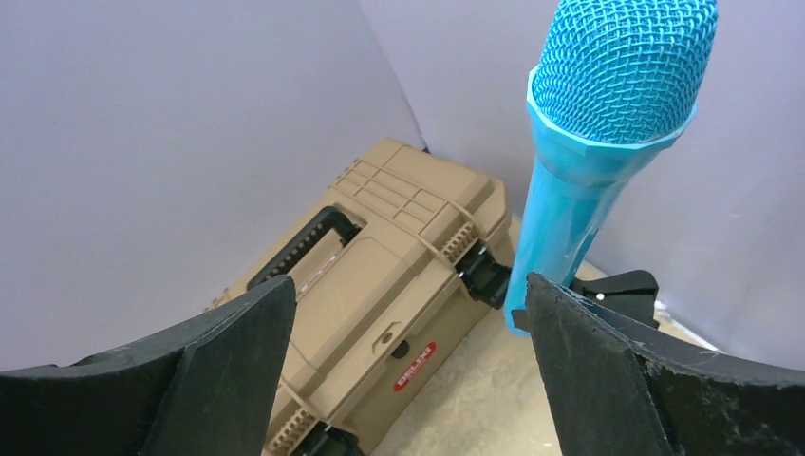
**Question:** With x increasing rightward, is the step dx from the blue microphone at 616,76 to the image centre positive?
**Answer:** no

**Question:** If a scanner moves across this frame left to right, which of the handle at 330,218 or the blue microphone at 616,76 gets scanned earlier?
**Answer:** the handle

**Question:** Someone ordered these by distance from the lens, farthest first: the handle at 330,218, then the blue microphone at 616,76. Is that correct or wrong?
**Answer:** correct

